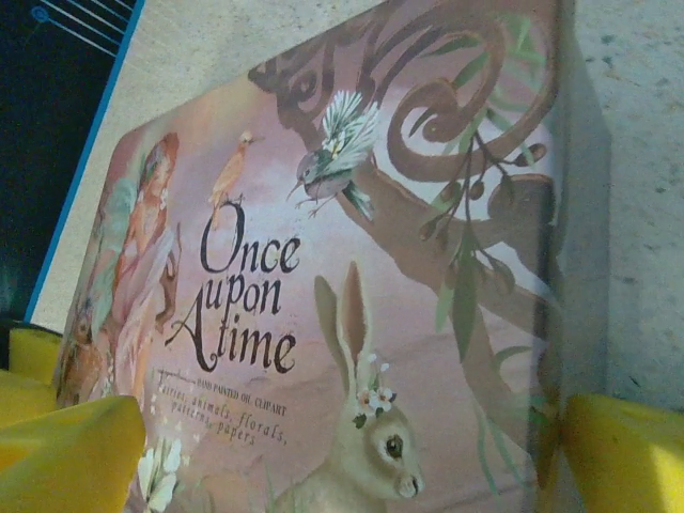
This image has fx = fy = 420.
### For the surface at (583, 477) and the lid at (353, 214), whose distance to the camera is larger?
The lid at (353, 214).

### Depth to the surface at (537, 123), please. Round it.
Roughly 8 cm.

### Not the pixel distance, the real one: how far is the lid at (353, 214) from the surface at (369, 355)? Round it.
Roughly 4 cm.

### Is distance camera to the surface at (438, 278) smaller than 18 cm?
Yes.

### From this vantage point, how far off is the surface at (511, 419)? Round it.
Roughly 7 cm.

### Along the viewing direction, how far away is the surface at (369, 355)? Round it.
Roughly 10 cm.

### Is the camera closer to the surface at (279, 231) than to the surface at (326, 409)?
No.

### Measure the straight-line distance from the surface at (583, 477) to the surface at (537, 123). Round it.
Roughly 7 cm.

